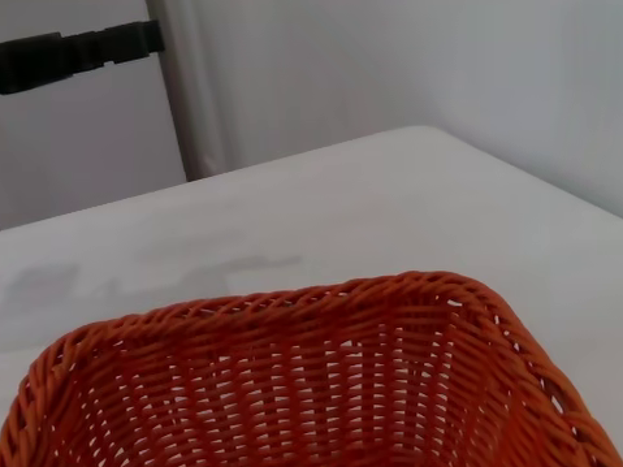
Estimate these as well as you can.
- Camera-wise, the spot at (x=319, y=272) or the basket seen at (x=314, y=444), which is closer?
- The basket seen at (x=314, y=444).
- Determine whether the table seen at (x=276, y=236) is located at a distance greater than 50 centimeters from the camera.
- Yes.
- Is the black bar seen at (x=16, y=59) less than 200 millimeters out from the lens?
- No.
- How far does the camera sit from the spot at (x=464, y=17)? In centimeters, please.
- 75.2 centimeters.
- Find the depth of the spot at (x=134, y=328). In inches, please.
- 13.6 inches.
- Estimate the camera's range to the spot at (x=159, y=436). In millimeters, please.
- 361 millimeters.
